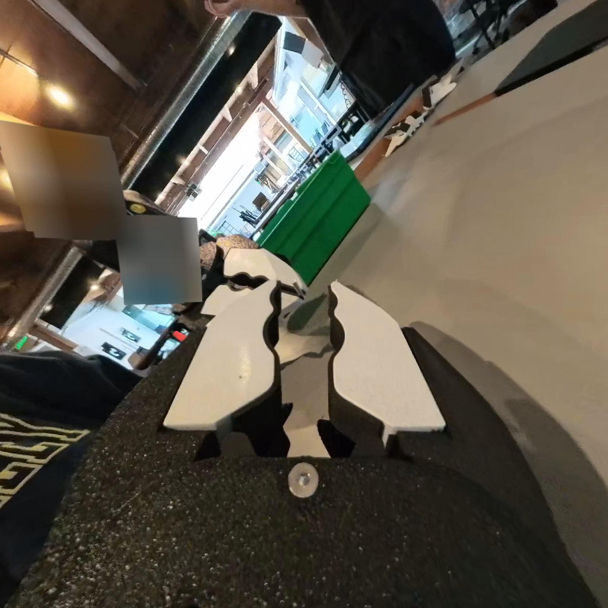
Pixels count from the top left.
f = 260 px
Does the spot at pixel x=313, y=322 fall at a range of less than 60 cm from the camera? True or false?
True
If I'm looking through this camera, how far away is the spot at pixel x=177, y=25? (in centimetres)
350.3 cm
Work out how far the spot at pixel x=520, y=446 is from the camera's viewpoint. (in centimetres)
10.5 cm
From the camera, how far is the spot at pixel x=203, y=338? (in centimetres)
8.8 cm
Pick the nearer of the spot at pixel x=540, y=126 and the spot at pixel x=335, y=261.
The spot at pixel x=540, y=126
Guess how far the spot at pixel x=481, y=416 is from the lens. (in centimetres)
6.4 cm
